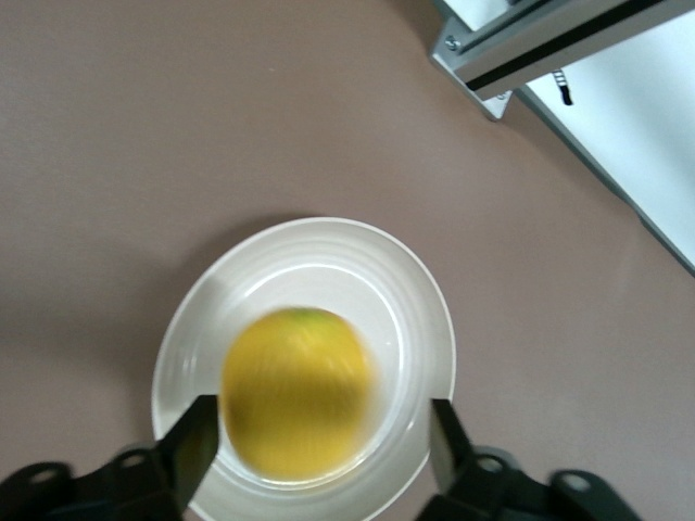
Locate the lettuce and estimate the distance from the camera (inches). This photo doesn't show any lettuce.
